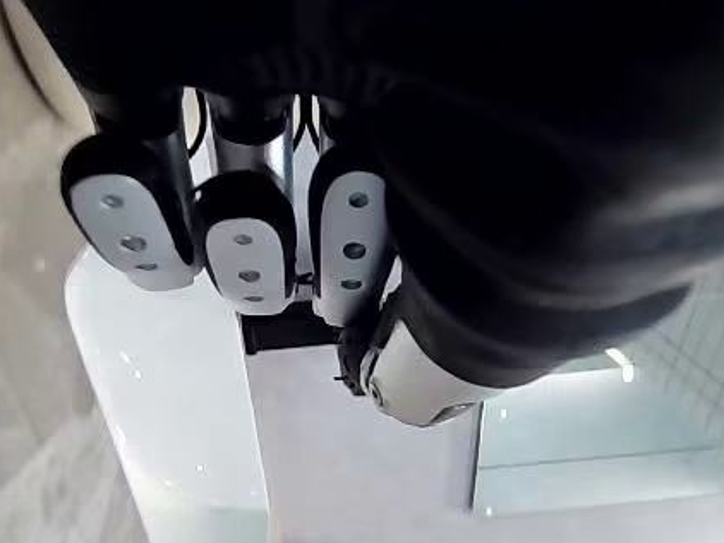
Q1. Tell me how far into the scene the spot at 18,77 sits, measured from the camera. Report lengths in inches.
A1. Roughly 4.3 in from the viewpoint.

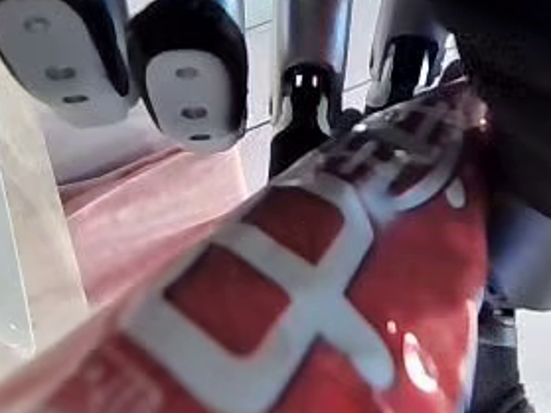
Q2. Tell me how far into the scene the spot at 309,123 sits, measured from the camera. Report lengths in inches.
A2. Roughly 5.5 in from the viewpoint.

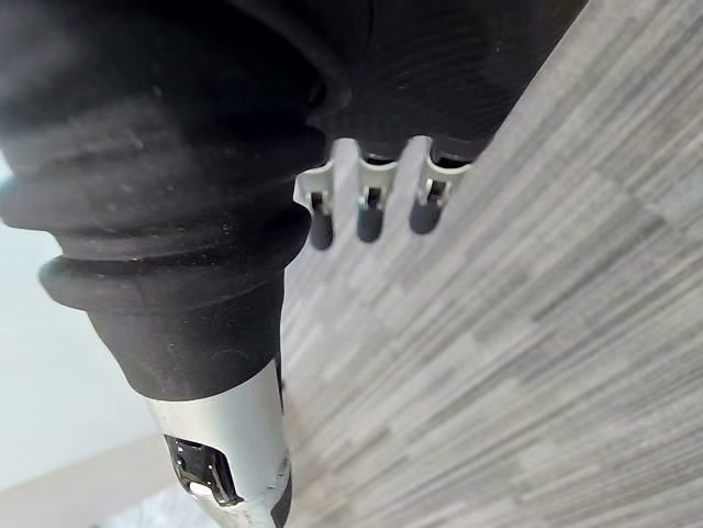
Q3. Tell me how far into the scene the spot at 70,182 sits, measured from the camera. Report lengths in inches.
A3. Roughly 1.7 in from the viewpoint.

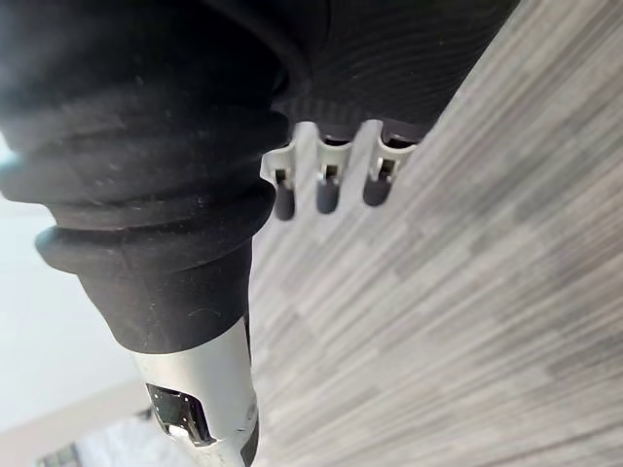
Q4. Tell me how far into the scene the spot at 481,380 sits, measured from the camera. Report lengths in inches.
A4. Roughly 20.8 in from the viewpoint.

